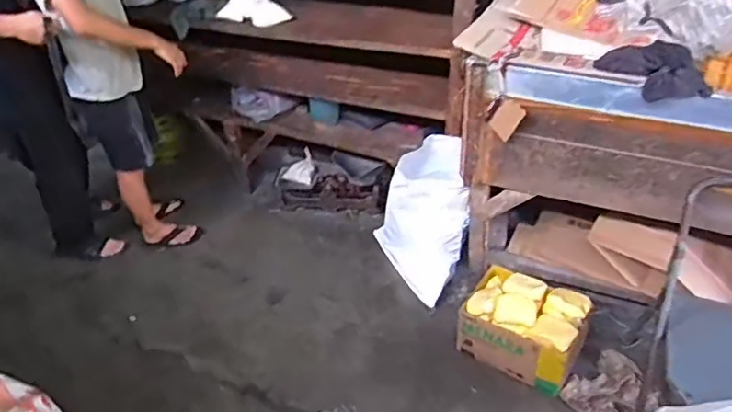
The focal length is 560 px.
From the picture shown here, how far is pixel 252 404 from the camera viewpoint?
1788mm

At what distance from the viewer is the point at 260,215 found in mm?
2520

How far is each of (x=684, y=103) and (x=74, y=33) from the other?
173.2 cm

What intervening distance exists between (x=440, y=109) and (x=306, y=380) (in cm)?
104.5

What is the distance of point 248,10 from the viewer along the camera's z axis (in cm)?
211.8

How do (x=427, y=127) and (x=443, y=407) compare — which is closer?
(x=443, y=407)

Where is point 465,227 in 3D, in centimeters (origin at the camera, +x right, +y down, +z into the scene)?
(36.0, 7.8, 198.9)

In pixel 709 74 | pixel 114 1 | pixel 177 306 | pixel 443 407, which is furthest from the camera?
pixel 177 306

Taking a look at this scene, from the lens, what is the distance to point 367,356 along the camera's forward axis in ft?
6.032

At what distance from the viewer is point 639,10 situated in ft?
5.055

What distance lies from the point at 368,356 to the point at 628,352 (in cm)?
86.7

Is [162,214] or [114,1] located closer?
[114,1]

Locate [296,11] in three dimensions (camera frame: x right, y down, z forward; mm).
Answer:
(-259, -728, 2113)

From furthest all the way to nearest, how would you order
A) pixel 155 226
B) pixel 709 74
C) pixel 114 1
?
pixel 155 226 → pixel 114 1 → pixel 709 74

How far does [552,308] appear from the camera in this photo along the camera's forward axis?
1703 mm

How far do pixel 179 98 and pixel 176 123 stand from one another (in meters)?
0.114

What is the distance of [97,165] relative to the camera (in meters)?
2.455

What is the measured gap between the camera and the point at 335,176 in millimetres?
2392

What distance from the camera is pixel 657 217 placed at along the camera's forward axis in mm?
1501

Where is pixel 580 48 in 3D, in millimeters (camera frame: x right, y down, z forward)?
(626, -459, 1610)

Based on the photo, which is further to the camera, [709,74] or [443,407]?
[443,407]

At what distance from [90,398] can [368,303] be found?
96.0cm

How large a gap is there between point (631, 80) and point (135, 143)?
1666 mm
